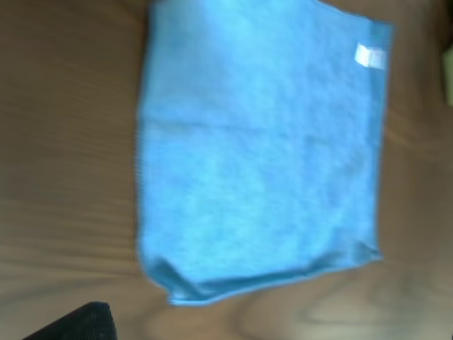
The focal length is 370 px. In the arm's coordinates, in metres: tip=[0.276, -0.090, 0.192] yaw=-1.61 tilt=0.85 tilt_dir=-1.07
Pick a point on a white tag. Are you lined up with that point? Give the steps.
White tag: at (370, 55)
Spot straight below the gripper: (56, 222)
Error right in the image ≈ 0.352 m
Error up in the image ≈ 0.179 m
Image right, in the arm's axes = (cos(yaw), sin(yaw)) = (cos(-1.61), sin(-1.61)) = (-0.039, -0.999)
Image up, in the arm's axes = (-sin(yaw), cos(yaw)) = (0.999, -0.039)
Move = error right * image right + error up * image up = 0.352 * (-0.039, -0.999) + 0.179 * (0.999, -0.039) = (0.165, -0.359) m
New position = tip + move = (0.276, -0.090) + (0.165, -0.359) = (0.441, -0.449) m
Distance to move = sqrt(0.165^2 + (-0.359)^2) = 0.395 m
Lined up (within 0.02 m)? 0.395 >= 0.02, so no
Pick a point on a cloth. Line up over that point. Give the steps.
Cloth: at (263, 92)
Spot straight below the gripper: (56, 222)
Error right in the image ≈ 0.174 m
Error up in the image ≈ 0.108 m
Image right, in the arm's axes = (cos(yaw), sin(yaw)) = (cos(-1.61), sin(-1.61)) = (-0.039, -0.999)
Image up, in the arm's axes = (-sin(yaw), cos(yaw)) = (0.999, -0.039)
Move = error right * image right + error up * image up = 0.174 * (-0.039, -0.999) + 0.108 * (0.999, -0.039) = (0.101, -0.178) m
New position = tip + move = (0.276, -0.090) + (0.101, -0.178) = (0.377, -0.268) m
Distance to move = sqrt(0.101^2 + (-0.178)^2) = 0.205 m
Lined up before moving (within 0.02 m)? 0.205 >= 0.02, so no
